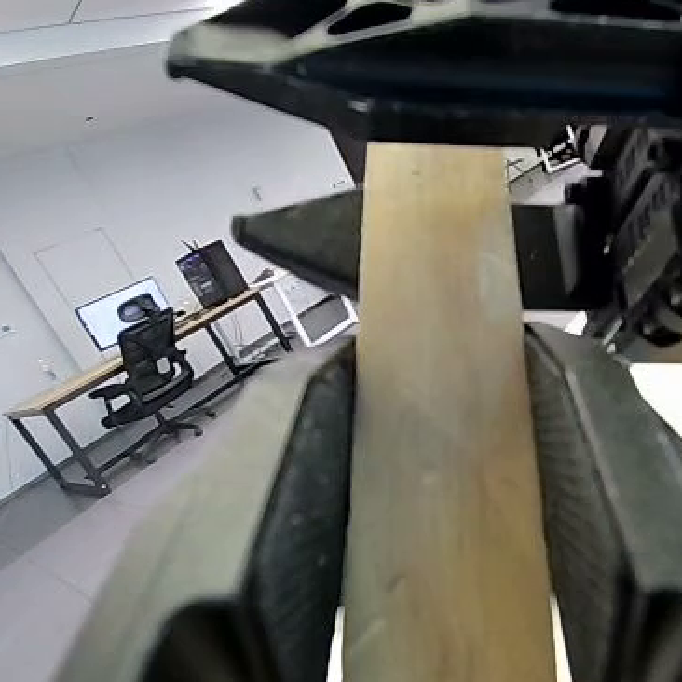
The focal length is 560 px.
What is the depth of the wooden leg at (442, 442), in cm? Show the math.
Physical size: about 2.6 cm
Edge pixels: (354, 442), (533, 442)
Size in pixels = 533 - 354 = 179 px
Depth = focal length * physical size / size in pixels = 560 * 2.6 / 179 = 8.1 cm
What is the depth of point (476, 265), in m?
0.095
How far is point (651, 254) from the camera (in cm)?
12.3
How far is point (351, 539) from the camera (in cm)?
7.8
